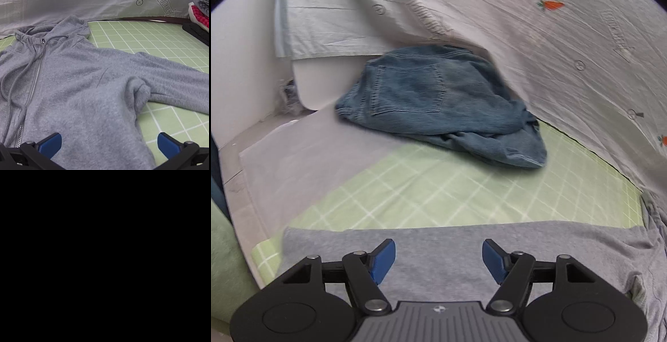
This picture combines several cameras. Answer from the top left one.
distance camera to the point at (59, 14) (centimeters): 48.7
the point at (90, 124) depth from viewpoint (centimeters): 16.8
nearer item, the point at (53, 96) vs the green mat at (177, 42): point at (53, 96)
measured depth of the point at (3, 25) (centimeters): 44.8
